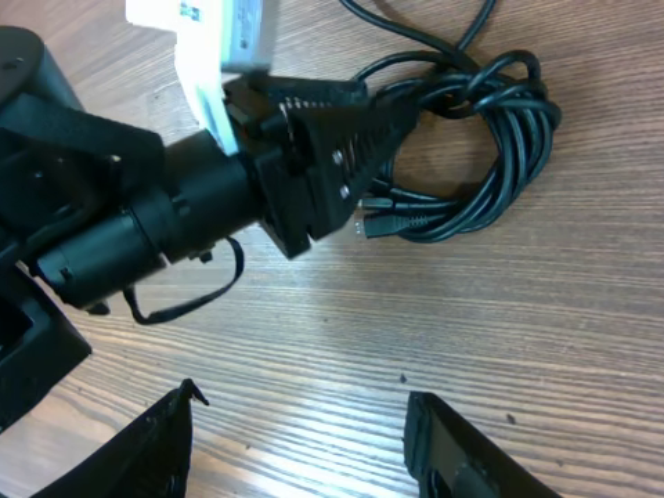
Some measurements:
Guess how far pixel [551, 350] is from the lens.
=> That's 26.0 cm.
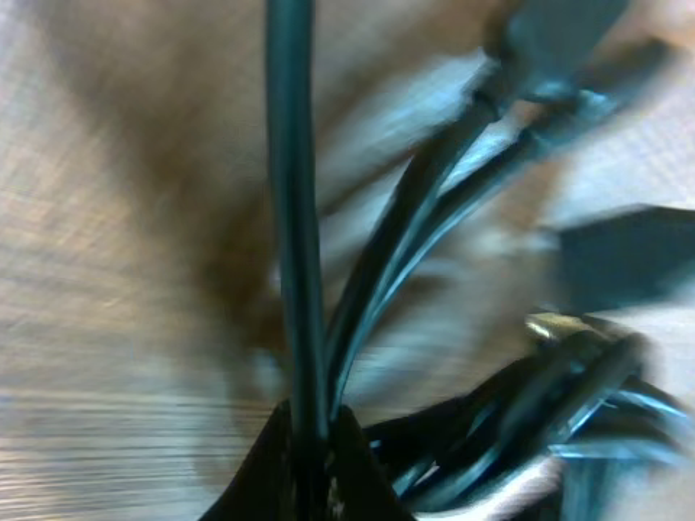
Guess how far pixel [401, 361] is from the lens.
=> That's 12.2 cm.
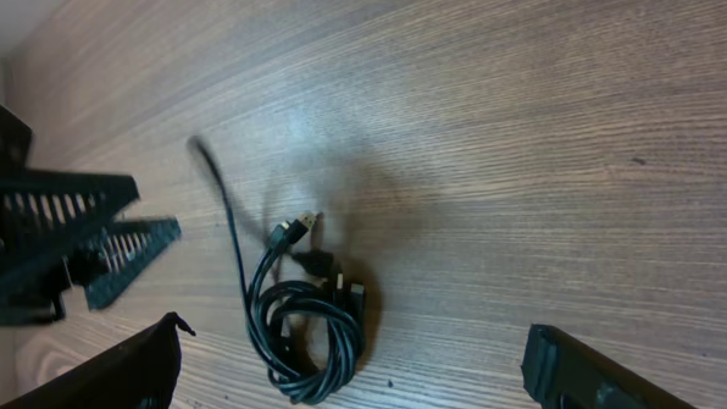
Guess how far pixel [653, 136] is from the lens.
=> That's 21.9 cm.
